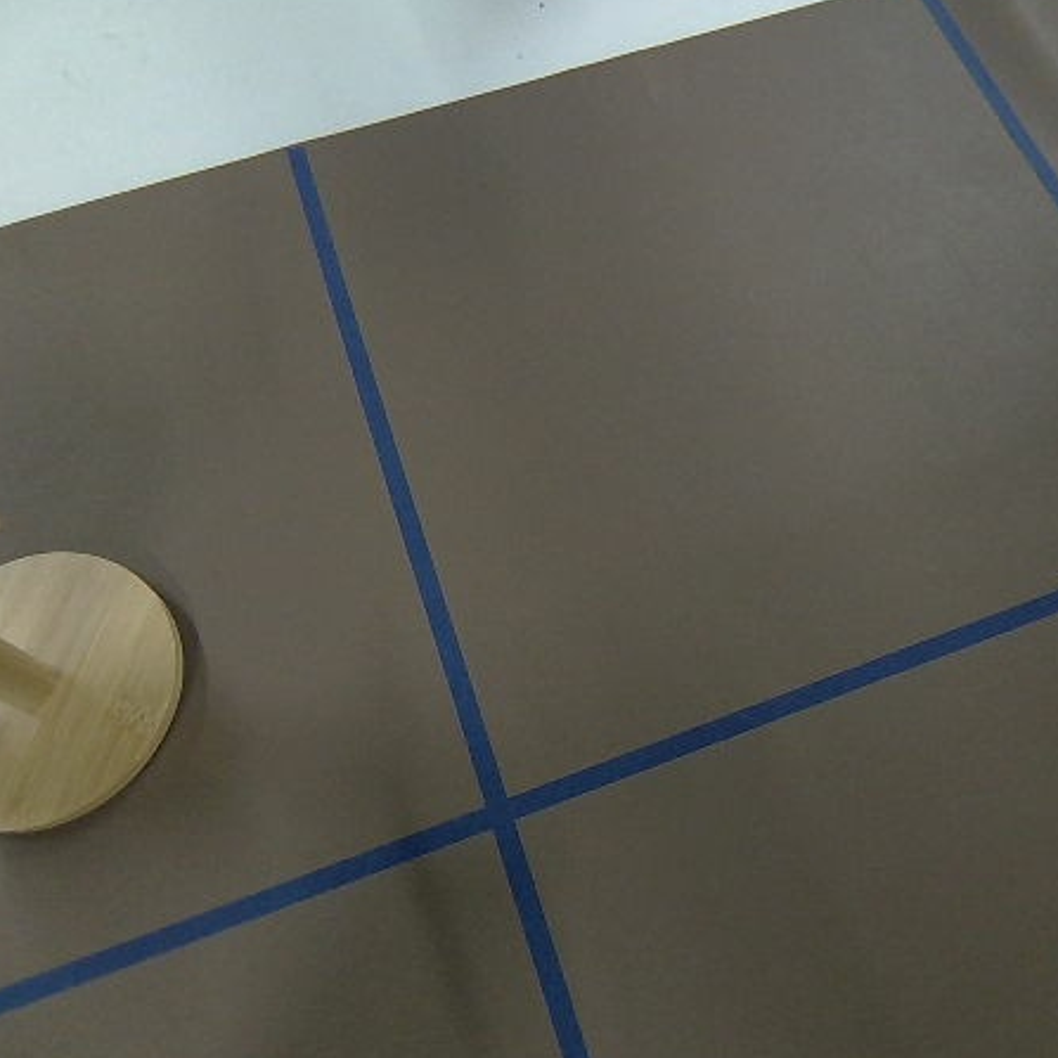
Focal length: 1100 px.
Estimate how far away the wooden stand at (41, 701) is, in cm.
51.0
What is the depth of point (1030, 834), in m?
0.48
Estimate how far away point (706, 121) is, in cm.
64.8
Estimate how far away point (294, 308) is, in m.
0.59
